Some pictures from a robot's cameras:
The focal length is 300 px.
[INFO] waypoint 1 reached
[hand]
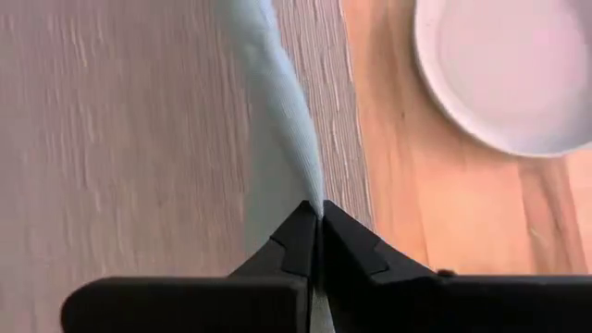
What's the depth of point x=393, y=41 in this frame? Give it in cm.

26.3 cm

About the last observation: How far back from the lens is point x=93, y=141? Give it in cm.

24.1 cm

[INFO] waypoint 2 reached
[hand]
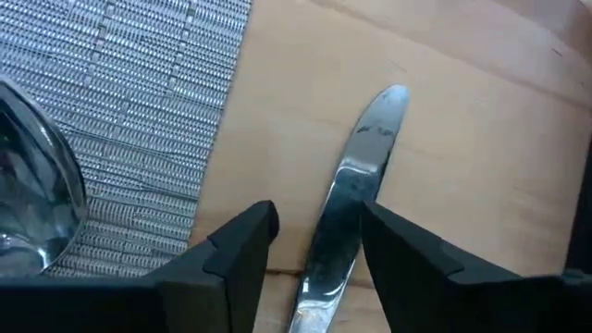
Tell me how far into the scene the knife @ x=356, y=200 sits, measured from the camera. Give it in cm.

11.3 cm

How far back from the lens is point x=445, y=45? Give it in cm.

12.0 cm

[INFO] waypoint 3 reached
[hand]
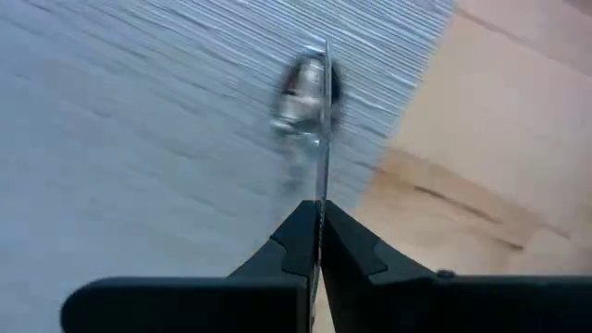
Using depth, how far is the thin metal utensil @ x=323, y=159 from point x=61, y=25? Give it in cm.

18.9 cm

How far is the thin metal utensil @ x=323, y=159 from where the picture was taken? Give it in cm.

18.9 cm

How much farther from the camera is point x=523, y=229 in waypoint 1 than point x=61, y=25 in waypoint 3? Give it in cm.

7.0 cm

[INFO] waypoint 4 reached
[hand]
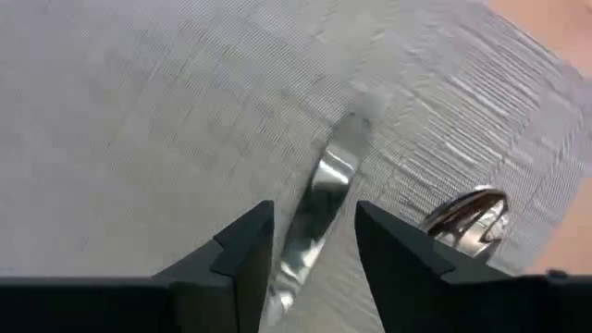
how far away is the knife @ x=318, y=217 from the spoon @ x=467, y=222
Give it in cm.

6.6 cm

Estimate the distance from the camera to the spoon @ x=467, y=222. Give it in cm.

12.8 cm

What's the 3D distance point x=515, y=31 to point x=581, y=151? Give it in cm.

7.0 cm

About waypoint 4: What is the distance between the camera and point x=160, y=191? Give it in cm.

14.5 cm

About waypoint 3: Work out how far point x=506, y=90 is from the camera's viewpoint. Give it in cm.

17.8 cm

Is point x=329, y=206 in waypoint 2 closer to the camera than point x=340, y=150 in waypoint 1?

Yes

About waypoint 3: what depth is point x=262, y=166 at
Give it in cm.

19.2 cm

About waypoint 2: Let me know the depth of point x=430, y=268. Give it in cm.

6.3 cm

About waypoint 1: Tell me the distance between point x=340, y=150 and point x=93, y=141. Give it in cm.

20.2 cm

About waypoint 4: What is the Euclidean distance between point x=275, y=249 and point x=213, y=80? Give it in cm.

8.8 cm

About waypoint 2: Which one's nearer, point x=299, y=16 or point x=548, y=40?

Point x=299, y=16

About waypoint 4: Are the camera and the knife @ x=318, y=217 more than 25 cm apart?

No

